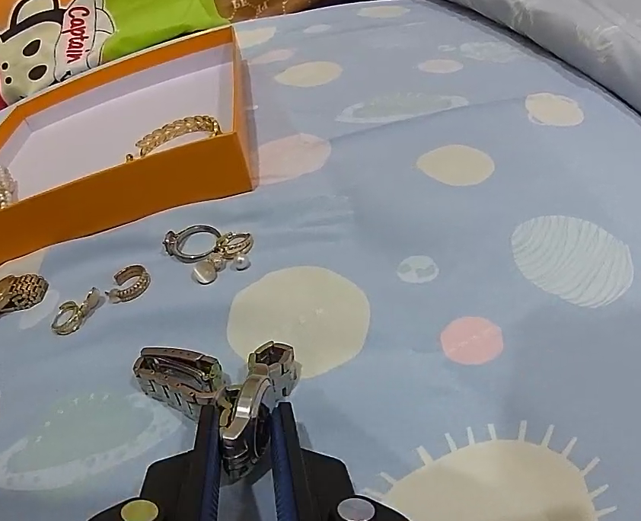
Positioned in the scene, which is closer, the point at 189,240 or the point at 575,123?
the point at 189,240

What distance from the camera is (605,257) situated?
0.505ft

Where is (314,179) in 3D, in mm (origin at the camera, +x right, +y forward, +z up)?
(-2, 214, 37)

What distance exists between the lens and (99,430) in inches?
5.29

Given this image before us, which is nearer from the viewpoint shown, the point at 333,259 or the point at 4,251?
the point at 333,259

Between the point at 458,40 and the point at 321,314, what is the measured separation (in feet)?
0.91

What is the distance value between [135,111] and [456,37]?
0.26m

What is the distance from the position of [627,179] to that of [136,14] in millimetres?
529

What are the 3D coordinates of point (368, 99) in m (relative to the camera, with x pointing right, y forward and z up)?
(0.030, 0.268, 0.095)

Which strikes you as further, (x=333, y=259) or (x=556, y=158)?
(x=556, y=158)

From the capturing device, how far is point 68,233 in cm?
21.1

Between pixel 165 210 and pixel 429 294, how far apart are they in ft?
0.42

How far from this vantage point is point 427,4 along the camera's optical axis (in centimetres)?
42.3

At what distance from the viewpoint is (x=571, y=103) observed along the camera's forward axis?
0.24 metres

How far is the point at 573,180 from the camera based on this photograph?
0.19 m

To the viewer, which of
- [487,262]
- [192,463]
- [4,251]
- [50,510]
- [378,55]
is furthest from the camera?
[378,55]

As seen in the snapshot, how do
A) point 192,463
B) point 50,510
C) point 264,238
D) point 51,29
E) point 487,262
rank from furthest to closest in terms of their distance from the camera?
point 51,29
point 264,238
point 487,262
point 50,510
point 192,463

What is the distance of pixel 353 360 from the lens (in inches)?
5.58

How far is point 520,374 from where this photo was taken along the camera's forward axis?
0.13 meters

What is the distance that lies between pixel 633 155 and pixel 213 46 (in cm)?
30.8

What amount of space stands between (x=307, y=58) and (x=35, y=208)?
0.23 m

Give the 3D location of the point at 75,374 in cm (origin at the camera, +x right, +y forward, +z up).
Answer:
(-8.9, 15.3, -4.1)

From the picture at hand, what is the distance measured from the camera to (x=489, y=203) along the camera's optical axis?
18.4cm
